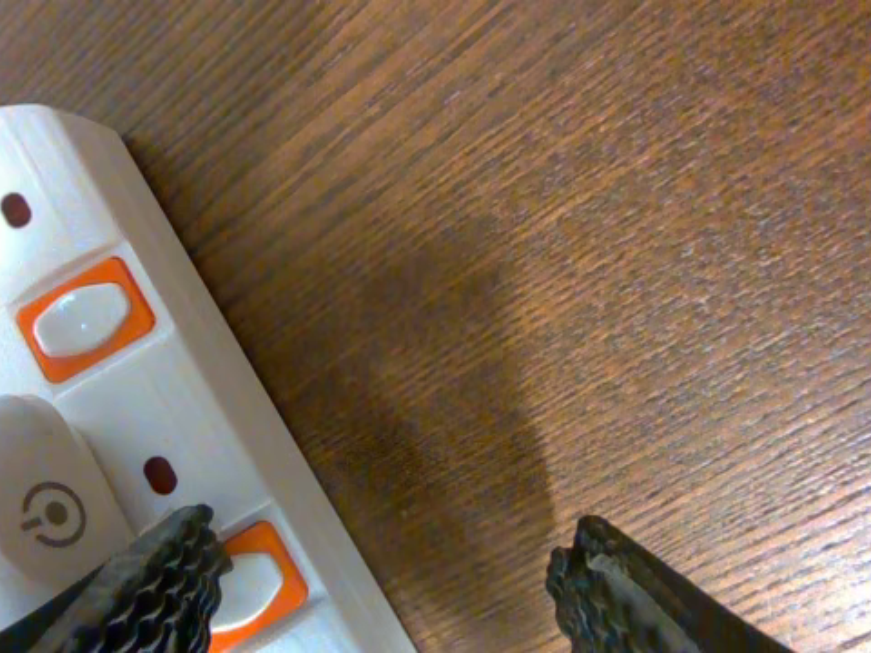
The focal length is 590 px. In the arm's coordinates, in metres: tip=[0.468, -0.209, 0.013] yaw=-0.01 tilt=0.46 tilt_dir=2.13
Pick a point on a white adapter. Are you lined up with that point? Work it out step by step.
White adapter: pixel (11, 287)
Spot straight below the gripper: (423, 496)
Gap right in the picture ≈ -0.071 m
Gap up in the picture ≈ 0.041 m
Picture right, in the arm's axes = (cos(yaw), sin(yaw)) = (cos(-0.01), sin(-0.01)) = (1.000, -0.010)
Picture up, in the arm's axes = (-sin(yaw), cos(yaw)) = (0.010, 1.000)
Move = gap right * picture right + gap up * picture up = -0.071 * (1.000, -0.010) + 0.041 * (0.010, 1.000) = (-0.071, 0.042) m
Target = tip + move = (0.468, -0.209) + (-0.071, 0.042) = (0.397, -0.167) m
Distance to move = sqrt((-0.071)^2 + 0.042^2) = 0.082 m
Lined up (within 0.02 m)? 0.082 >= 0.02, so no
